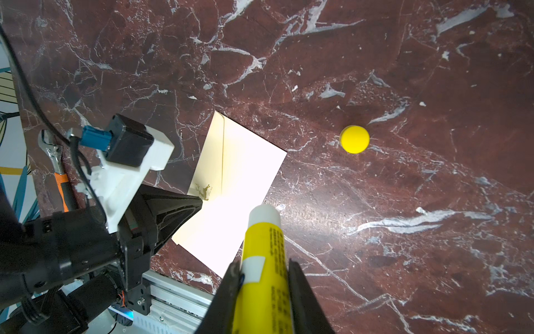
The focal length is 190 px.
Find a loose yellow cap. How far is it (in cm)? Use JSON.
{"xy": [355, 139], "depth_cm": 18.2}
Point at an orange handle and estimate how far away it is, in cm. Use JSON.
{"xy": [62, 181], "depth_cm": 39.1}
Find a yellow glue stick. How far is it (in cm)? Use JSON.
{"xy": [264, 254], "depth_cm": 9.3}
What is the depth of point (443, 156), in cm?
18.2
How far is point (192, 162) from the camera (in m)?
0.28
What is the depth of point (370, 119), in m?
0.20
